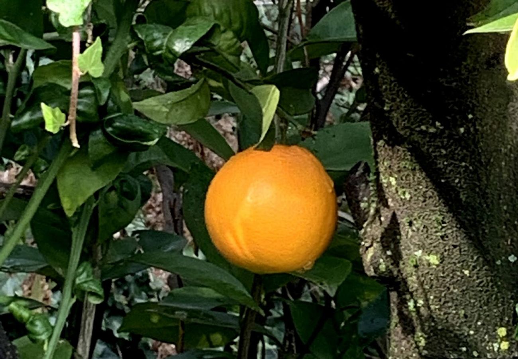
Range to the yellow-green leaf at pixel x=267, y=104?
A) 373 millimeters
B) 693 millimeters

B) 693 millimeters

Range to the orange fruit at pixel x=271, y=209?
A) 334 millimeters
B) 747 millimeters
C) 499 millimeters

B) 747 millimeters

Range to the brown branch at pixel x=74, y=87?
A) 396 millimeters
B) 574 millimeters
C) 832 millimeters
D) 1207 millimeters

B) 574 millimeters

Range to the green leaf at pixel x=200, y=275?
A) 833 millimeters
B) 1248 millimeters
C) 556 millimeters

A) 833 millimeters

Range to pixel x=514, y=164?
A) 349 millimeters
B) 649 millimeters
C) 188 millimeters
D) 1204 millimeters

B) 649 millimeters

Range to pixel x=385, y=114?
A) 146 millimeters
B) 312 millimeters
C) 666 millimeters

C) 666 millimeters

